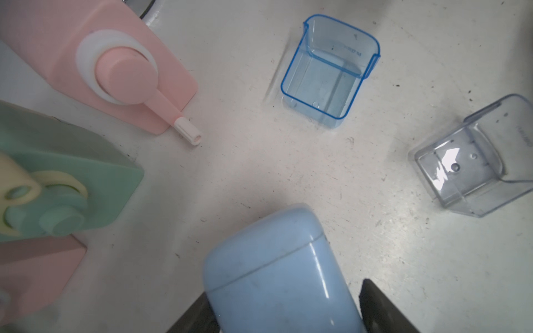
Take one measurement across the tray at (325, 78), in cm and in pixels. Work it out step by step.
Physical size ~ 6.2 cm
Opposite edges: (295, 52), (360, 87)
Size in the image = sqrt((360 - 295)**2 + (87 - 52)**2) = 74 px
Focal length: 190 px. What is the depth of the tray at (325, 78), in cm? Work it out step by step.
Distance = focal length * physical size / size in the image = 190 * 6.2 / 74 = 15.9 cm
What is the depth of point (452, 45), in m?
0.15
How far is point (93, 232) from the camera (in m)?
0.16
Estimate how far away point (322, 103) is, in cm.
15.6
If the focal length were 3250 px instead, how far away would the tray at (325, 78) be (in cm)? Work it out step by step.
Distance = focal length * physical size / size in the image = 3250 * 6.2 / 74 = 272.3 cm
